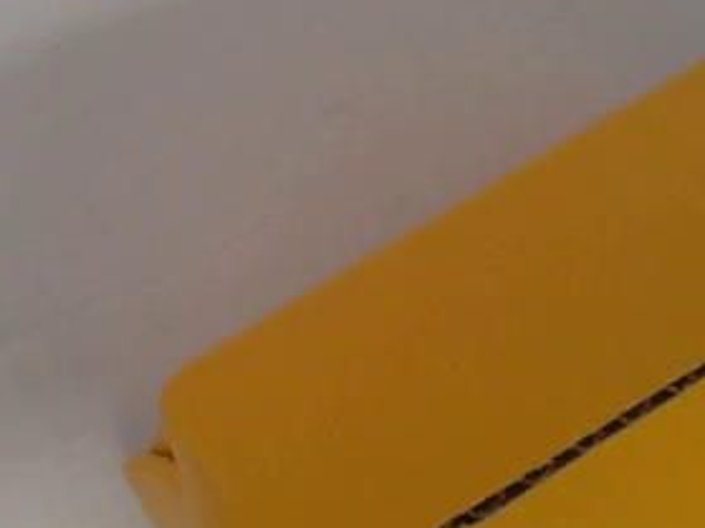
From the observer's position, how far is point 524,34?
236 millimetres

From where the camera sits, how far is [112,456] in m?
0.20

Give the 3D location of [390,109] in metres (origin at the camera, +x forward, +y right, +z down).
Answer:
(0.227, 0.008, -0.035)

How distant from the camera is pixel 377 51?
22.8 cm

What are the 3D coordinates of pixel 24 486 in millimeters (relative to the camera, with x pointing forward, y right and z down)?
(199, -68, 46)

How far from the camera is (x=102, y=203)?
0.21 metres

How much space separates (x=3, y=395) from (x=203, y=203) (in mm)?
59

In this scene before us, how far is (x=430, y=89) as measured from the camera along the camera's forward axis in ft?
0.75

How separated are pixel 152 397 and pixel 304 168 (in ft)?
0.20

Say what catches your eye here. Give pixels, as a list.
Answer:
- card (602, 332)

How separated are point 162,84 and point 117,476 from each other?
86 millimetres

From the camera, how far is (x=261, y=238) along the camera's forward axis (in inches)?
8.53

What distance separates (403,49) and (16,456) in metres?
0.12

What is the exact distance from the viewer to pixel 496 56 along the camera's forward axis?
9.21 inches

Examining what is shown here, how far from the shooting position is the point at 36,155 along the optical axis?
0.21m
